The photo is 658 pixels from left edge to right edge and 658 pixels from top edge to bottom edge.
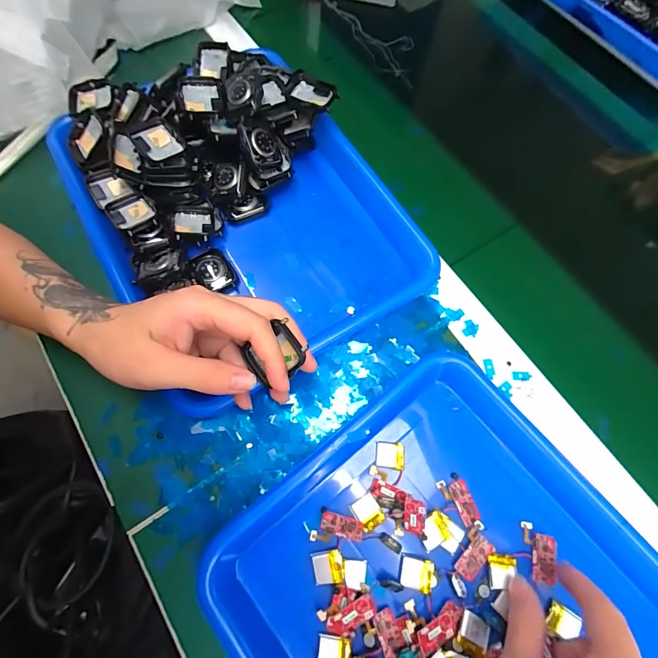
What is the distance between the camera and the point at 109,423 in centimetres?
28.5

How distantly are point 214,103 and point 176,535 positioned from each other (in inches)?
14.70

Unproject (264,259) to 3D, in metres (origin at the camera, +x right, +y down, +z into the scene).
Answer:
(-0.062, -0.066, 0.340)

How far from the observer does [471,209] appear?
16.03 inches

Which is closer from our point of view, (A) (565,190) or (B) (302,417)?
(B) (302,417)

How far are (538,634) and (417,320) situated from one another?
0.717 feet

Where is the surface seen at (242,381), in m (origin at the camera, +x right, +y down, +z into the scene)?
(-0.054, 0.032, 0.222)

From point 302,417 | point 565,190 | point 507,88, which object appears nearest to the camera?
point 302,417

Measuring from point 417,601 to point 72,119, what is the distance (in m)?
0.500

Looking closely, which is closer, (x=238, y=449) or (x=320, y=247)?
(x=238, y=449)

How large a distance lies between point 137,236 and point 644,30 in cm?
60.7

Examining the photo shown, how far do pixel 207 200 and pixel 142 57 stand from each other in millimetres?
253

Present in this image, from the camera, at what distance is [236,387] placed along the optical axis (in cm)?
22.1

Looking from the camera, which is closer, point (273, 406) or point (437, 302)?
point (273, 406)

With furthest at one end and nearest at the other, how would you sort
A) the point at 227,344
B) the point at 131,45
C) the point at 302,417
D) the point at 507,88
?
the point at 507,88 → the point at 131,45 → the point at 302,417 → the point at 227,344

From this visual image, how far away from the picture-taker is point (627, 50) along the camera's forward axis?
427 millimetres

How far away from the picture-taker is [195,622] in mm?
245

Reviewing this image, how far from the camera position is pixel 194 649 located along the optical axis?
23.9cm

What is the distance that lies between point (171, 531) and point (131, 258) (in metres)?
0.228

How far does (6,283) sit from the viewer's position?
24.0 centimetres

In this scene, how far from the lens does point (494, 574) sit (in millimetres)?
249

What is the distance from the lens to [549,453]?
26.4 cm

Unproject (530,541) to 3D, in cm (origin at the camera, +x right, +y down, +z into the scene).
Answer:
(14.7, 15.6, 26.1)
